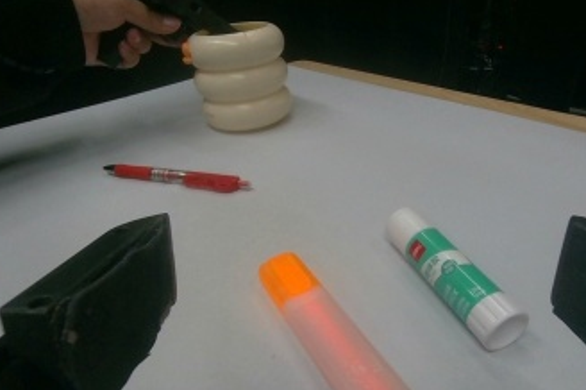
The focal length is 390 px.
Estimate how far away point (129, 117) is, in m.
0.49
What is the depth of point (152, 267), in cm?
7.8
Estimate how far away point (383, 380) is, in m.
0.16
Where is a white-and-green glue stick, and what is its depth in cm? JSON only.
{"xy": [456, 276], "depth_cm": 20.1}
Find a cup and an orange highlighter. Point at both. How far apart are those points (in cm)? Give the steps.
Cup: at (240, 77), depth ≈ 39.4 cm
Orange highlighter: at (338, 346), depth ≈ 17.8 cm
Difference in the image plane ≈ 21.5 cm
Depth difference = 39.4 - 17.8 = 21.6 cm
Straight-line distance = √(difference in the image plane² + depth difference²) = √(21.5² + 21.6²) = 30.5 cm
